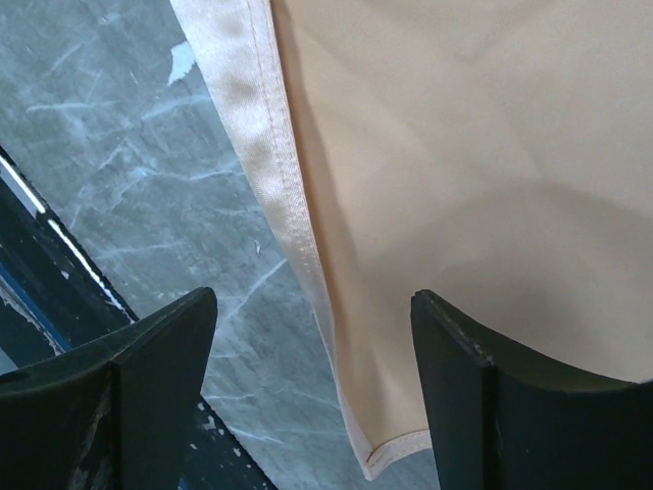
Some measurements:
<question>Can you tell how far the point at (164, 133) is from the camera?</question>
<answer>17.6 cm</answer>
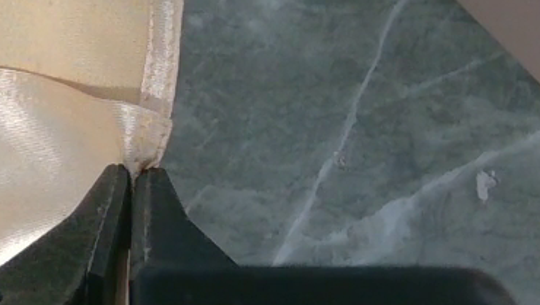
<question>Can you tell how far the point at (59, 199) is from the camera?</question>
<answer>17.3 cm</answer>
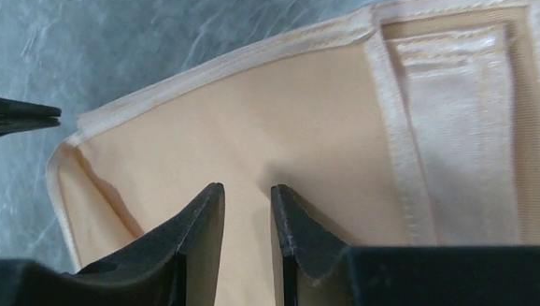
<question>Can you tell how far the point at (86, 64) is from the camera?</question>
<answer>25.0 cm</answer>
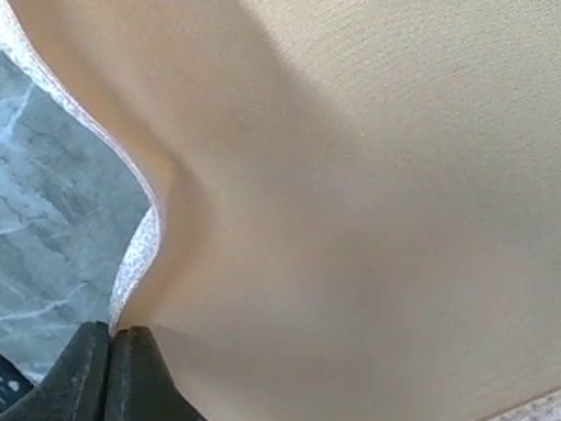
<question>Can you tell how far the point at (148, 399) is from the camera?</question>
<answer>10.0 cm</answer>
